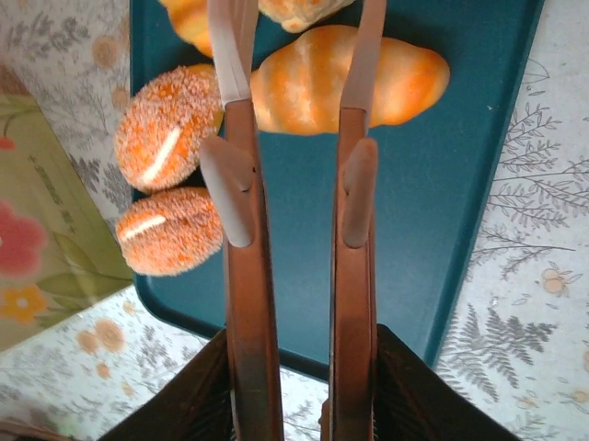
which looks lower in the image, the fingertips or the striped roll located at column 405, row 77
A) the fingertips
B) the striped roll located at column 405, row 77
A
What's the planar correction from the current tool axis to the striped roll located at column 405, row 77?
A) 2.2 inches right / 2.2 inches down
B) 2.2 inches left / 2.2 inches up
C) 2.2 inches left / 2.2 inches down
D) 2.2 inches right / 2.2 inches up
D
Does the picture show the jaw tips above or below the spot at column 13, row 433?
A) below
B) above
B
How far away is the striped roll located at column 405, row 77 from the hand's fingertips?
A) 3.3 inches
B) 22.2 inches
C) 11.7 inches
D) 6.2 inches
D
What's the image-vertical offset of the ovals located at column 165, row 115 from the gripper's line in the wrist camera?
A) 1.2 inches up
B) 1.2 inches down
A
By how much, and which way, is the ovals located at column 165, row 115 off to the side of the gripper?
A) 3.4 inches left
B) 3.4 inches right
A
